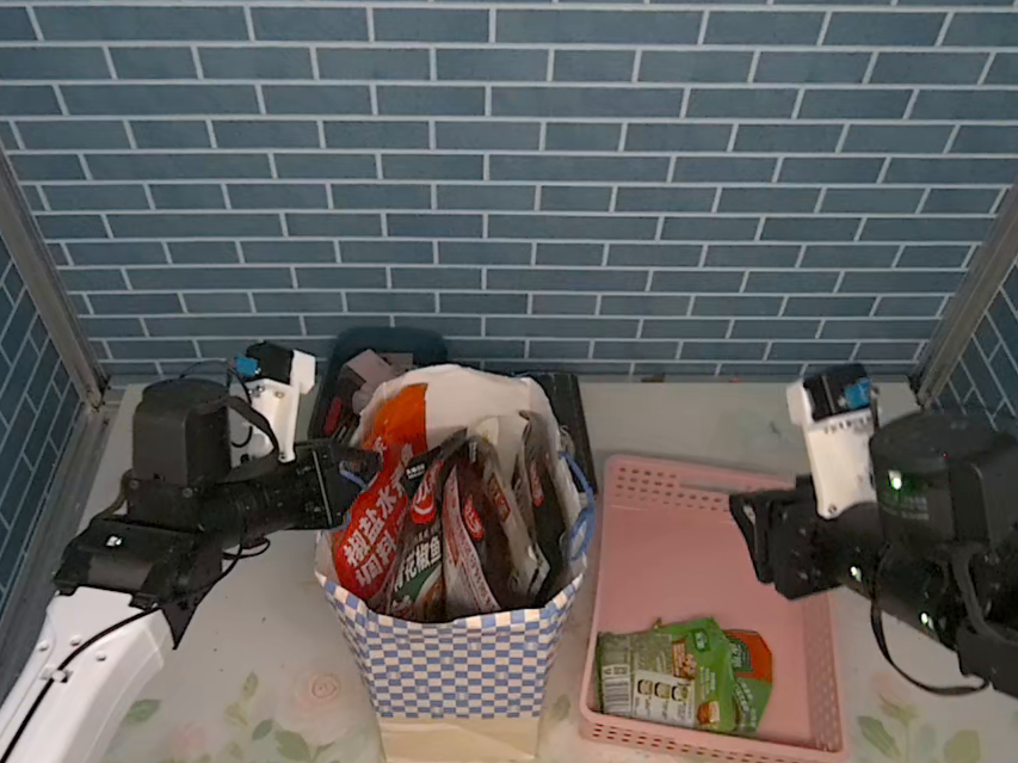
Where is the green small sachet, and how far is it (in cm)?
(703, 672), 90.7 cm
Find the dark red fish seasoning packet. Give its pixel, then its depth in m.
(548, 503), 0.798 m
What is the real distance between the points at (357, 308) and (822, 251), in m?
0.611
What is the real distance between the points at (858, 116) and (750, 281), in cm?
23.7
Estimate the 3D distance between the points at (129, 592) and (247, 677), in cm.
45.9
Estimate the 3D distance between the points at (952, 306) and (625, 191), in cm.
49.3
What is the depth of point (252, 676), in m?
0.953
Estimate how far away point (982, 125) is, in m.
0.993
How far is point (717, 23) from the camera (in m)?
0.900
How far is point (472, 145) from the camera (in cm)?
99.3
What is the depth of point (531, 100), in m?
0.962
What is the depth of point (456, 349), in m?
1.217
